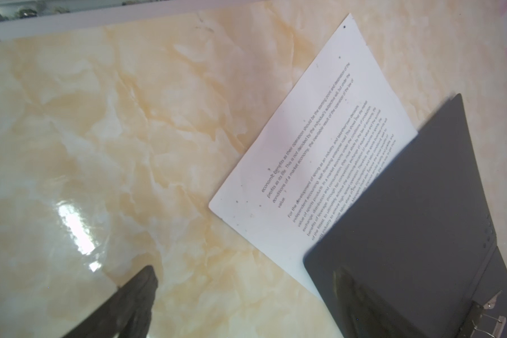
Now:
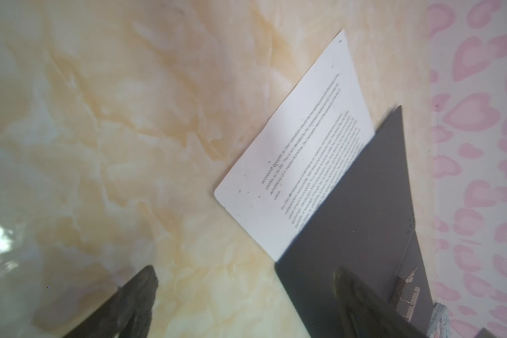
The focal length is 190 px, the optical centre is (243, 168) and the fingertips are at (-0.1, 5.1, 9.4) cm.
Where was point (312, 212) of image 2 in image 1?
[329, 218]
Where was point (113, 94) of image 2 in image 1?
[158, 100]
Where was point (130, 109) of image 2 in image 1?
[171, 110]
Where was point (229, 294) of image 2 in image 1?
[255, 279]
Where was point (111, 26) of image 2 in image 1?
[158, 48]
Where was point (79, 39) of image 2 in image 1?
[136, 61]
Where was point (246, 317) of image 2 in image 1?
[273, 305]
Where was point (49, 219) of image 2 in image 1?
[115, 193]
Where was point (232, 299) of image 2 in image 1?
[259, 284]
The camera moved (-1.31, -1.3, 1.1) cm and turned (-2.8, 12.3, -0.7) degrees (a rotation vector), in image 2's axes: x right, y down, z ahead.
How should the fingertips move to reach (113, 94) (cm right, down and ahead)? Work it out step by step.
In image 1: (158, 100)
Lens distortion: small
Corrected for the turn = (158, 100) rotated by (2.8, -12.3, 0.7) degrees = (101, 78)
Shift in y = 78 − 94 = -16 px
Pixels from centre = 78 − 168 = -90 px
Depth = (focal length × move down − pixels from centre × move ahead) ÷ shift = (190 × (-1.3) − (-90) × 1.1) ÷ (-16) = (-247 − (-99)) ÷ (-16) = -148 ÷ (-16) = 9.2 cm
Right of the camera ≈ -6.3 cm
Down from the camera ≈ -3.4 cm
From the fingertips = (right, down, depth) − fingertips = (-6.3, -3.4, 9.2) − (-0.1, 5.1, 9.4) = (-6.2, -8.5, -0.2) cm
Between the fingers? no
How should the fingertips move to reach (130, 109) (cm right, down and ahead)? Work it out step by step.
In image 1: (171, 110)
Lens distortion: small
Corrected for the turn = (171, 110) rotated by (2.8, -12.3, 0.7) degrees = (118, 91)
Shift in y = 91 − 109 = -18 px
Pixels from centre = 91 − 168 = -77 px
Depth = (focal length × move down − pixels from centre × move ahead) ÷ shift = (190 × (-1.3) − (-77) × 1.1) ÷ (-18) = (-247 − (-84.7)) ÷ (-18) = -162.3 ÷ (-18) = 9.0 cm
Right of the camera = (x − centre x) × depth ÷ focal length = (130 − 243) × 9.0 ÷ 190 = -5.4 cm
Down from the camera = (y − centre y) × depth ÷ focal length = (109 − 168) × 9.0 ÷ 190 = -2.8 cm
From the fingertips = (right, down, depth) − fingertips = (-5.4, -2.8, 9.0) − (-0.1, 5.1, 9.4) = (-5.3, -7.9, -0.4) cm
Between the fingers? no
